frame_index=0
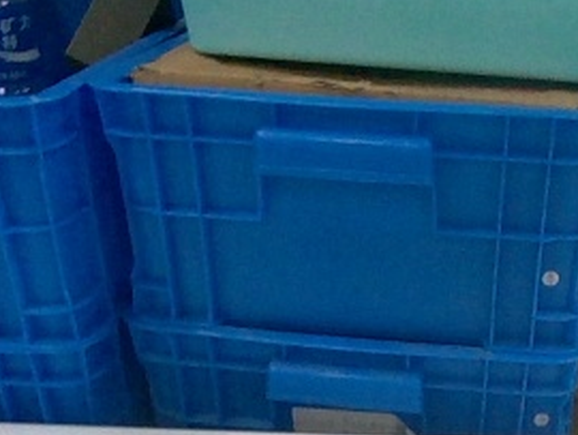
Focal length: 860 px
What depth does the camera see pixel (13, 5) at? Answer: About 0.855 m.
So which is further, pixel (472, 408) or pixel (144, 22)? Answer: Pixel (144, 22) is farther.
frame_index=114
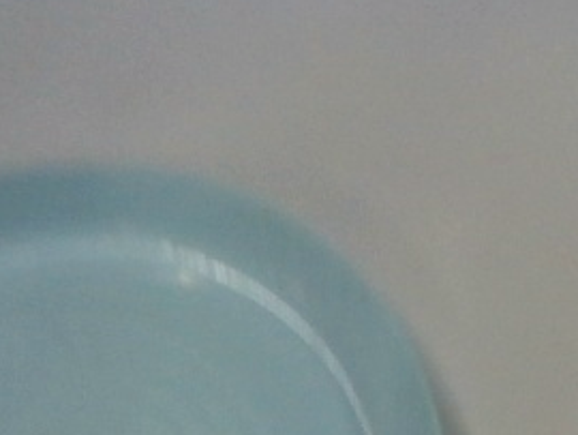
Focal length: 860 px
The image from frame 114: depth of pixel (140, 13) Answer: Estimated at 0.309 m.
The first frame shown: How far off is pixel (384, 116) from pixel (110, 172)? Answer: Around 0.197 m.
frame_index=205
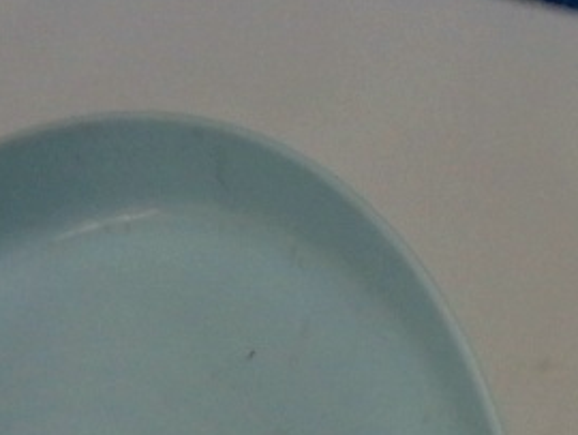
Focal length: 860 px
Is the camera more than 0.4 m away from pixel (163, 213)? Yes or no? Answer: No.
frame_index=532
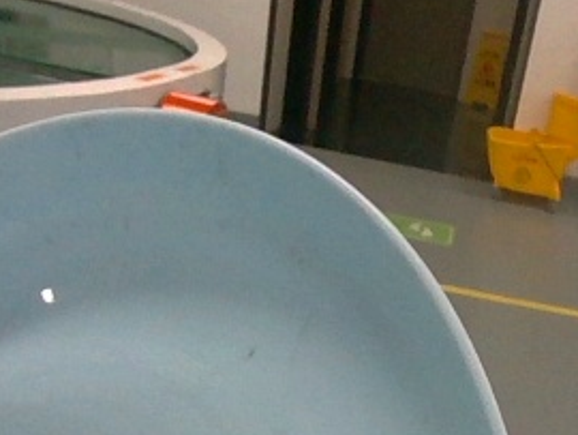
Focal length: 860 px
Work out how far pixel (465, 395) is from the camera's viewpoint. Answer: The depth is 0.107 m.
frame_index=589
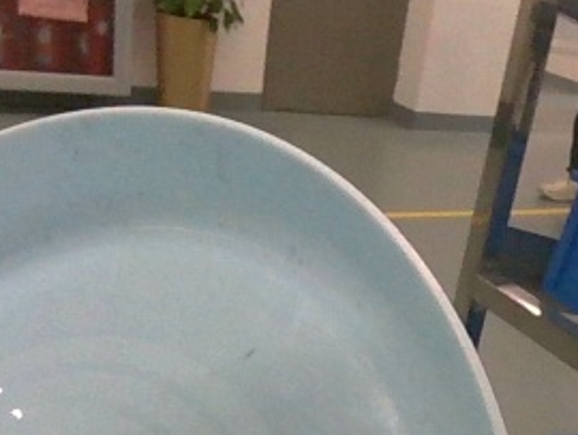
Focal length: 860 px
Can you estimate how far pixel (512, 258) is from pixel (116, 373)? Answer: approx 1.152 m
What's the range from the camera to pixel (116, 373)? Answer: It's about 0.152 m away.
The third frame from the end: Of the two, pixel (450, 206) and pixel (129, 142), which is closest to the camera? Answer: Pixel (129, 142) is nearer the lens.
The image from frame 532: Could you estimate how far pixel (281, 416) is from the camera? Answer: The camera is 0.134 m from pixel (281, 416).
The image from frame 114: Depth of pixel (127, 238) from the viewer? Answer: 0.246 m from the camera.
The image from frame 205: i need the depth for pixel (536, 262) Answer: Roughly 0.262 m.
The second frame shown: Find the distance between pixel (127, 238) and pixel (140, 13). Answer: Around 0.096 m.
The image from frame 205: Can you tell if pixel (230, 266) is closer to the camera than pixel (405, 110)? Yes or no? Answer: Yes.
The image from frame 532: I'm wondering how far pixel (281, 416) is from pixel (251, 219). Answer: I'd say 0.033 m.
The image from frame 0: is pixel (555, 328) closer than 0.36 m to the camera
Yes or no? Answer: No.
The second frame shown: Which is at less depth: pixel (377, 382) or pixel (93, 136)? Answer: Pixel (377, 382) is closer.
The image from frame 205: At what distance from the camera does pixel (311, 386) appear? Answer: I'd say 0.132 m.
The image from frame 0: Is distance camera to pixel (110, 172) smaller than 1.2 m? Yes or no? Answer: Yes.
